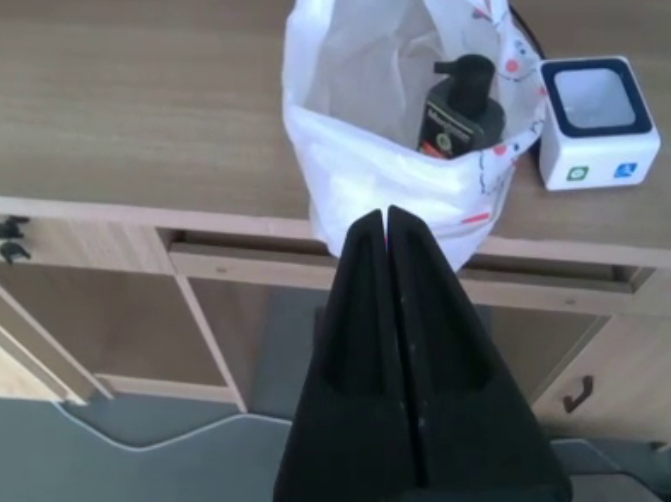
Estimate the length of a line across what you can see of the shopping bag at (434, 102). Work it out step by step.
Real size ~ 22.9 cm
Edge pixels: (282, 102), (545, 102)
Apparent size = 545 - 282 = 263 px
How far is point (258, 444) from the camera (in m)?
1.120
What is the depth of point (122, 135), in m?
0.567
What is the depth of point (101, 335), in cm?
107.6
